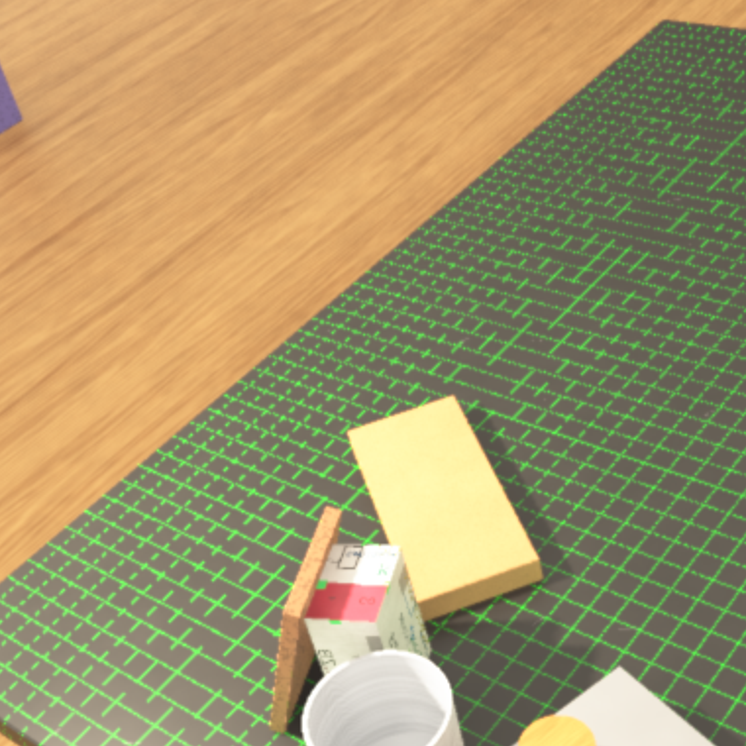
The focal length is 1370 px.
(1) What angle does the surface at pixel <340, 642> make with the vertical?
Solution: 0°
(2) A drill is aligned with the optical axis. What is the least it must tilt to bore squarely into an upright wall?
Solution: 36°
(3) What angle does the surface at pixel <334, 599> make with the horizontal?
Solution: 0°
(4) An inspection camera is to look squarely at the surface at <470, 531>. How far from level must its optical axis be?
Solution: 90°
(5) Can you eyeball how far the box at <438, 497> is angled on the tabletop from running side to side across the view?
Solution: 76°
